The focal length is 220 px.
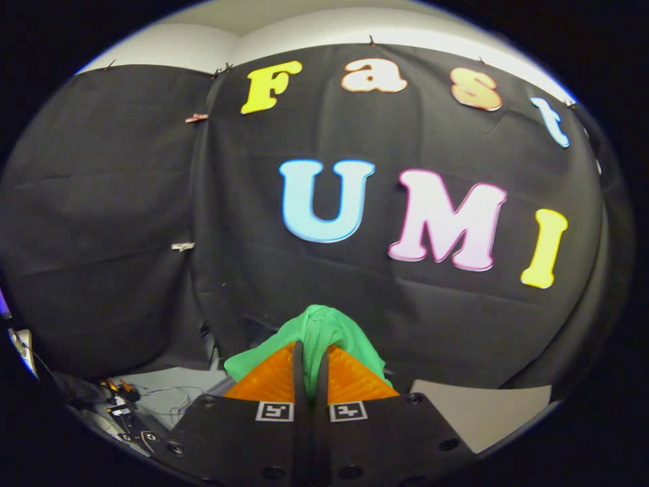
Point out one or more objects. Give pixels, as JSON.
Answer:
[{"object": "green garment", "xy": [322, 331]}]

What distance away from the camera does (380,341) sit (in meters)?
0.738

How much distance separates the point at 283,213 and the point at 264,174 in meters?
0.192

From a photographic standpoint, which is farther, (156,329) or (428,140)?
(156,329)

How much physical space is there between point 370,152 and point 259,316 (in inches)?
34.89

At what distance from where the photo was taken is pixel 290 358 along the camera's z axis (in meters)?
0.108

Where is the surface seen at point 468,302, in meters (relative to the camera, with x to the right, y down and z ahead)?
(0.488, 0.218, 0.608)

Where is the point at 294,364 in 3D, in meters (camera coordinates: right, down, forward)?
(-0.015, 0.073, 0.100)

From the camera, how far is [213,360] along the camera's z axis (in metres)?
1.061

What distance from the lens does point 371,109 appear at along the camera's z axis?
605mm

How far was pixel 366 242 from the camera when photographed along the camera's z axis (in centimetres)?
70.7

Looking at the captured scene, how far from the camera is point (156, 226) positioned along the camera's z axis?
0.777 metres

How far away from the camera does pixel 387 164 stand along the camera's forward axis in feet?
2.082

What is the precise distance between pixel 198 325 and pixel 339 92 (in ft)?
4.569

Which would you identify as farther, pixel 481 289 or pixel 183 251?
pixel 183 251

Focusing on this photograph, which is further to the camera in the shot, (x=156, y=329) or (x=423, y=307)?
(x=156, y=329)

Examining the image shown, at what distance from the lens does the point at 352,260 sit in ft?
2.405

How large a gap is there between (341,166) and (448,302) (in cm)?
62.6
